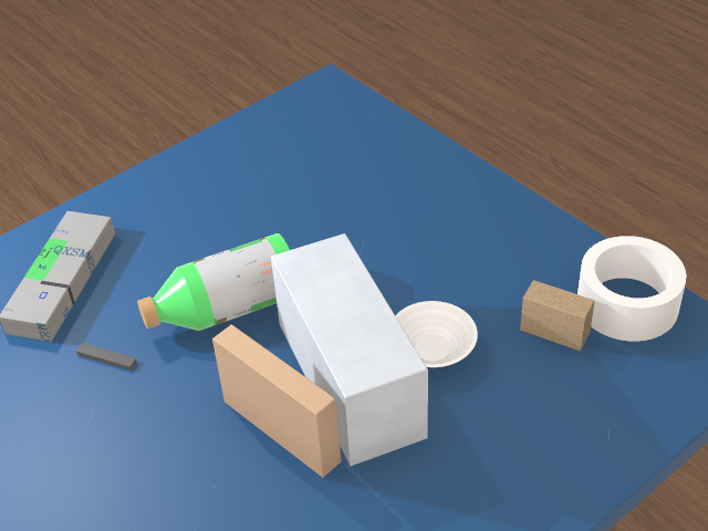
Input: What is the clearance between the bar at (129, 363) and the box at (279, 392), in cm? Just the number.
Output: 11
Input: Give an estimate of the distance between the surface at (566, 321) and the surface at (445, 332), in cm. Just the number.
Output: 12
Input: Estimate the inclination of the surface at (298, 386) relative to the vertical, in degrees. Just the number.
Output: 90
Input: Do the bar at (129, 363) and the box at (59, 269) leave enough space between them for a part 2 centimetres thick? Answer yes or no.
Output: Yes
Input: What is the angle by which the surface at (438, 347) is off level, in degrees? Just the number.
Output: 0
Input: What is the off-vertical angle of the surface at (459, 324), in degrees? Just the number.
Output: 46
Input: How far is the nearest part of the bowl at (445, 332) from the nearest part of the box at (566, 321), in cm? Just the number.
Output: 5
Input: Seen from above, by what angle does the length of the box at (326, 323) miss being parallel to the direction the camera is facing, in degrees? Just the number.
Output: 20
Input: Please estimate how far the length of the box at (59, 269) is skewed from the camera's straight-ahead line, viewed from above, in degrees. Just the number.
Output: 17
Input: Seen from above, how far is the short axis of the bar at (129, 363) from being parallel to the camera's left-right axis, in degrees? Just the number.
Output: 66
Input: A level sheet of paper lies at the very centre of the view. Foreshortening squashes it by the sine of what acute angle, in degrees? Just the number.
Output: 44
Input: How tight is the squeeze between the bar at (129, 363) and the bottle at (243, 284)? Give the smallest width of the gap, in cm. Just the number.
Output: 3
